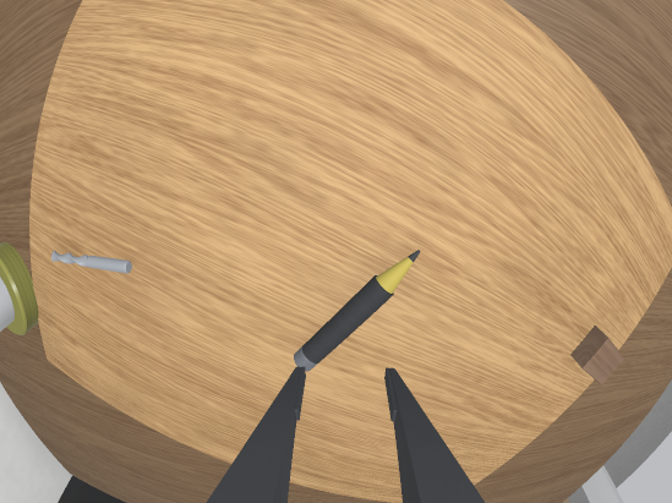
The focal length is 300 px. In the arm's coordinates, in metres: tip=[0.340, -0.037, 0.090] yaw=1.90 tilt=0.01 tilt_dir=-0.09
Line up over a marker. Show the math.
Marker: at (353, 315)
Going straight down, the gripper lands at: (345, 339)
Offset right in the image ≈ 0.004 m
Offset up in the image ≈ 0.017 m
Image right, in the arm's axes = (cos(yaw), sin(yaw)) = (cos(1.90), sin(1.90)) = (-0.323, 0.946)
Image up, in the arm's axes = (-sin(yaw), cos(yaw)) = (-0.946, -0.323)
Move = offset right × image right + offset up × image up = 0.004 × (-0.323, 0.946) + 0.017 × (-0.946, -0.323) = (-0.017, -0.002) m
Goal = tip + move = (0.340, -0.037) + (-0.017, -0.002) = (0.323, -0.039) m
Length of the move = √((-0.017)² + (-0.002)²) = 0.017 m
Already lined up (within 0.02 m)? 0.017 < 0.02, so yes
